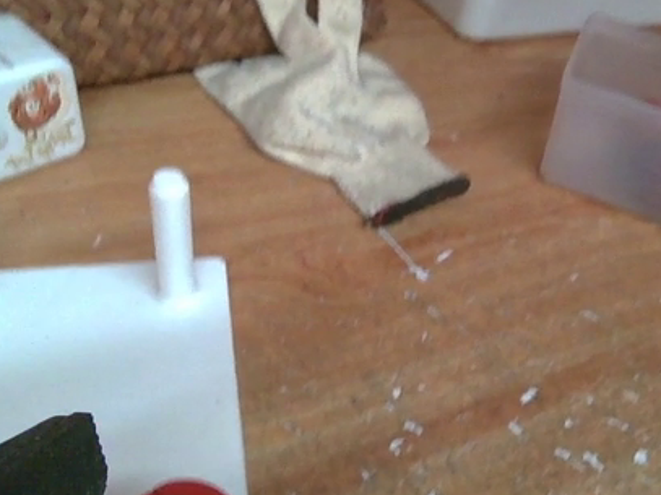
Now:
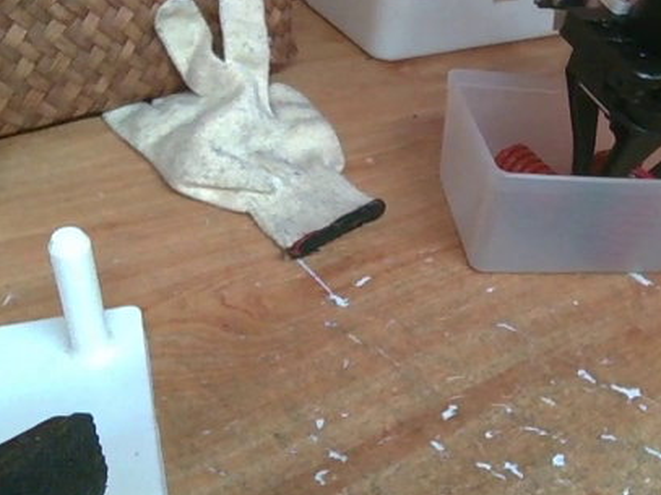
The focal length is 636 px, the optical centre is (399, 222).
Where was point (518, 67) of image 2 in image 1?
hidden
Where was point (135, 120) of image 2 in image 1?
[225, 79]
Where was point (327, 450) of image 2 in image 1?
[403, 420]
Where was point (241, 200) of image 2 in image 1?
[325, 165]
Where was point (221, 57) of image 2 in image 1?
[315, 21]
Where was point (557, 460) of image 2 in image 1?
[639, 456]
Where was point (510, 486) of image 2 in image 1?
[589, 477]
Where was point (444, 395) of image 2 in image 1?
[523, 377]
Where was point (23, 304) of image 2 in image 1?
[111, 247]
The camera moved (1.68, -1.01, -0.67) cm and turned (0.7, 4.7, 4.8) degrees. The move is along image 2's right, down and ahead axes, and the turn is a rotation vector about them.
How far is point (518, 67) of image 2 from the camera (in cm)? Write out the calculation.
Same point in image 1: hidden, so can't triangulate
Estimated depth: about 56.4 cm
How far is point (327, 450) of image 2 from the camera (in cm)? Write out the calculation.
Same point in image 1: (403, 420)
Lens distortion: small
Without the rotation = (403, 420) rotated by (-0.7, -4.7, -4.8) degrees = (368, 430)
Shift in x = 368 - 327 = 41 px
Pixels from centre = 368 - 399 = -31 px
Depth = (focal length * move right - pixels from centre * move ahead) / shift = (636 * 1.68 - (-31) * (-0.67)) / 41 = (1068.48 - 20.77) / 41 = 1047.71 / 41 = 25.6 cm
